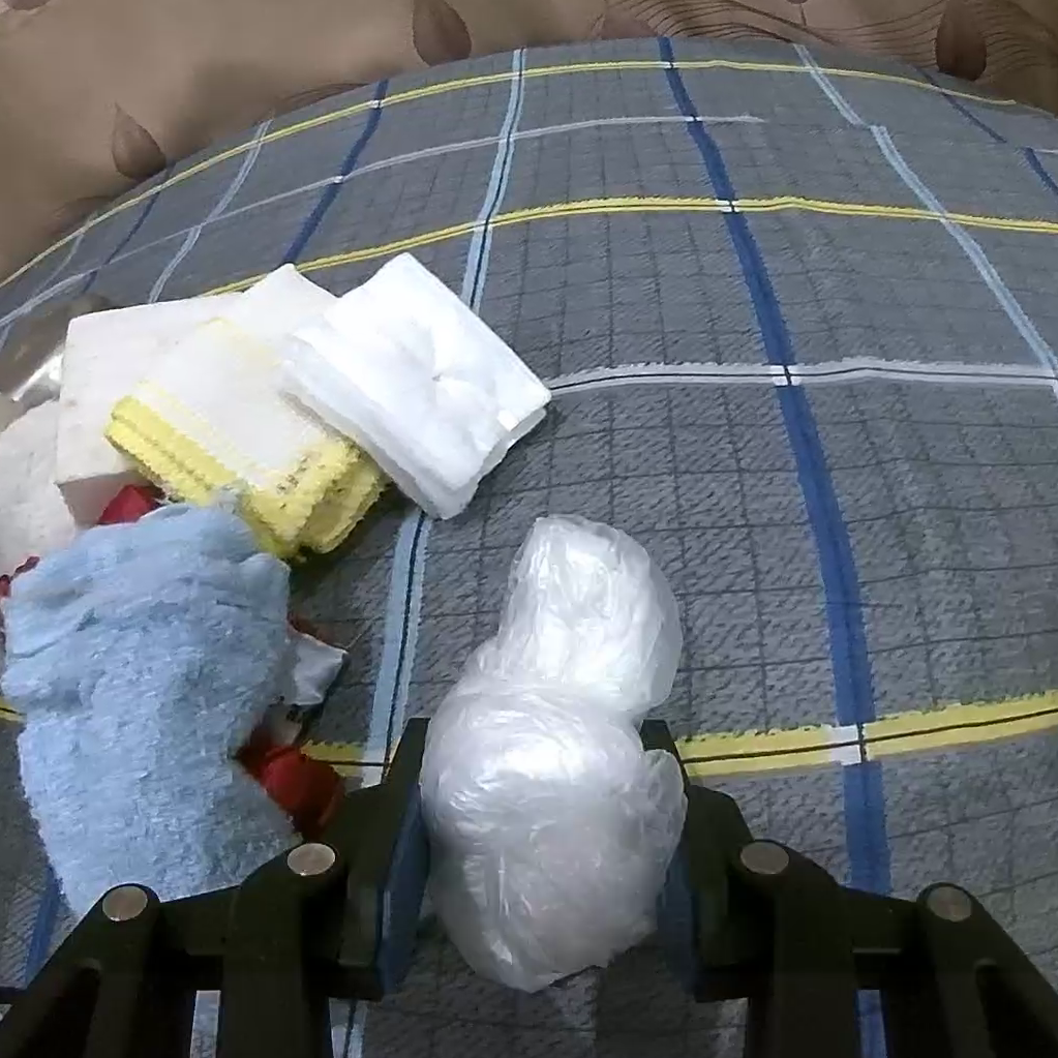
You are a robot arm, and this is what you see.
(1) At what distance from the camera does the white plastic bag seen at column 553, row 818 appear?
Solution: 89 millimeters
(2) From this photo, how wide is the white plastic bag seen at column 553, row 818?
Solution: 38 millimeters
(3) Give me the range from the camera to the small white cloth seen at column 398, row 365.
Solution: 150 millimeters
